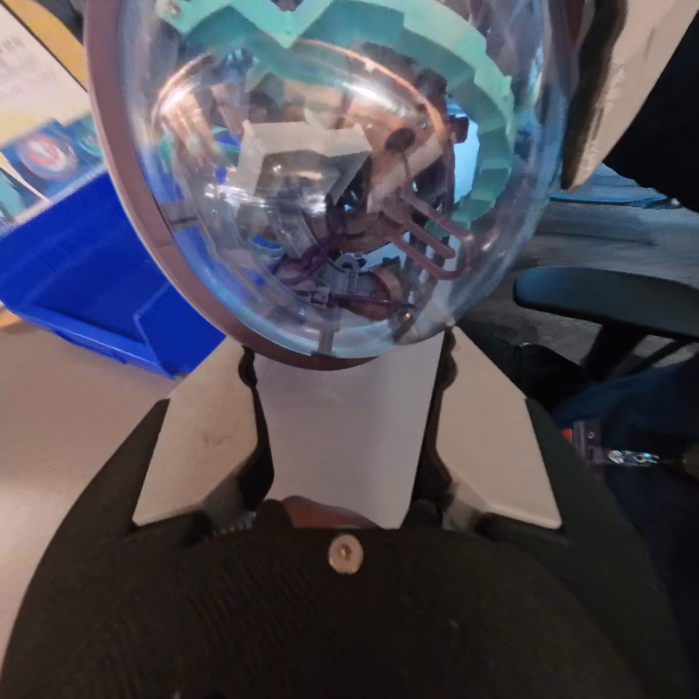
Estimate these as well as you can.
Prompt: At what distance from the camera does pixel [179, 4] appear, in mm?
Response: Somewhere near 62 mm.

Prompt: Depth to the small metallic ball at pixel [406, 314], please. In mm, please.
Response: Looks like 97 mm.

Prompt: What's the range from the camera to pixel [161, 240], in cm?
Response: Approximately 7.7 cm.

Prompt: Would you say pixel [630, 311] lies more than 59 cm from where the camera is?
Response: No.

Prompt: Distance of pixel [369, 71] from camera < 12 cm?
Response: Yes.

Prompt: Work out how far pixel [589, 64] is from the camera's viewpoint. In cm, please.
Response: It's about 7.5 cm away.

